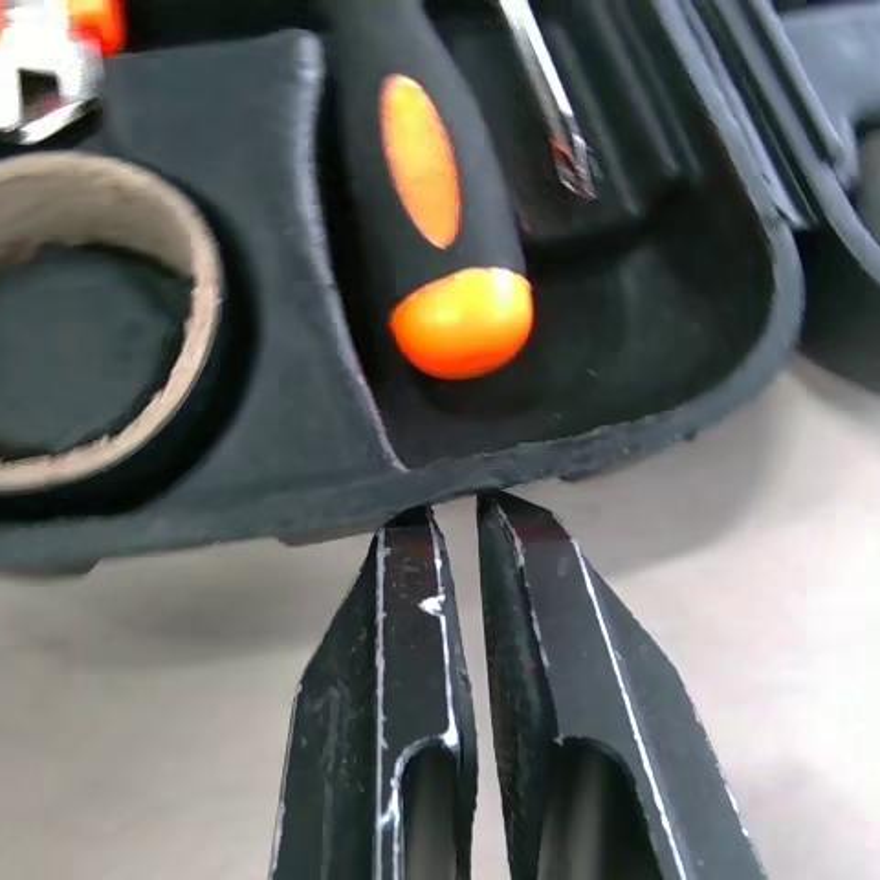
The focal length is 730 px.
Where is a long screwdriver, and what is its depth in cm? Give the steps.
Location: (442, 248)
Opposite edges: (353, 199), (498, 164)
Apparent span = √((498 - 353)² + (199 - 164)²) = 149 px
Actual span ≈ 2.5 cm
Depth = focal length × actual span / apparent span = 730 × 2.5 / 149 = 12.2 cm
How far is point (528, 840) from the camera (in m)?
0.06
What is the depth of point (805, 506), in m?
0.12
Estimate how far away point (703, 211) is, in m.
0.12
